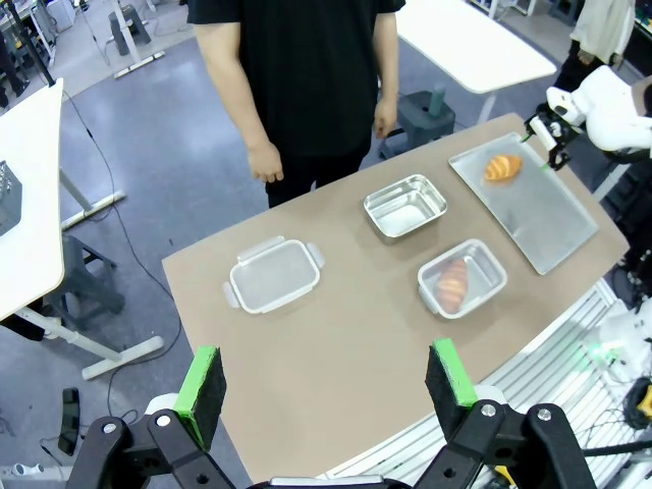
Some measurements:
Is the distance from the camera to the spot at pixel 107,43 greater than the distance to the spot at pixel 154,170? Answer yes or no.
yes
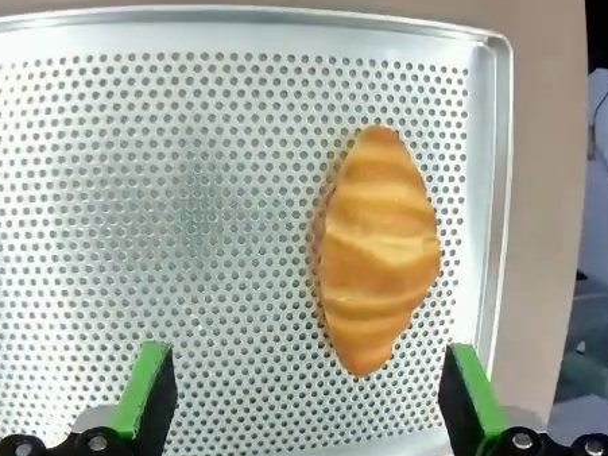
Is the distance from the camera to the spot at pixel 97,324 greater than the distance to the spot at pixel 500,252? Answer yes or no.
no
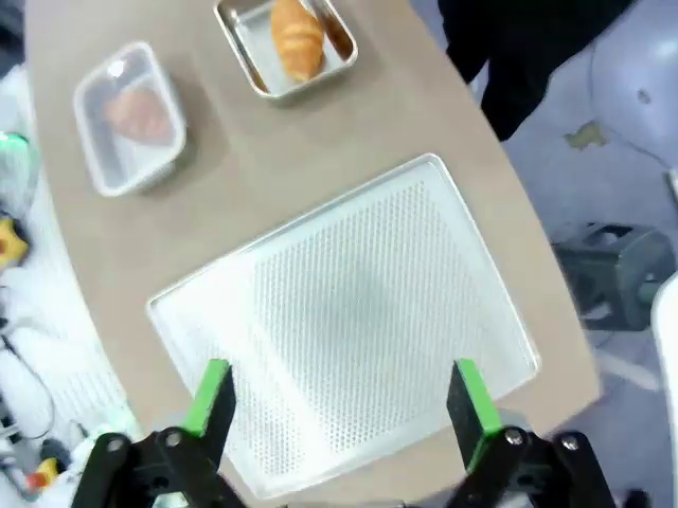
Is the distance from the camera to the spot at pixel 652,275 greater than the distance to the spot at pixel 534,481? Answer yes or no.
yes
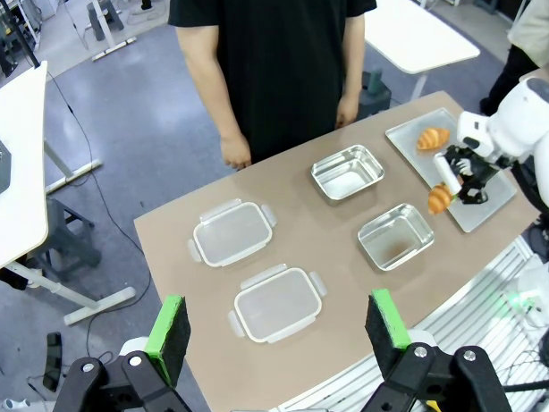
Is the distance from the camera to the spot at pixel 97,287 greater than the distance to the spot at pixel 312,349? Answer yes or no.
yes
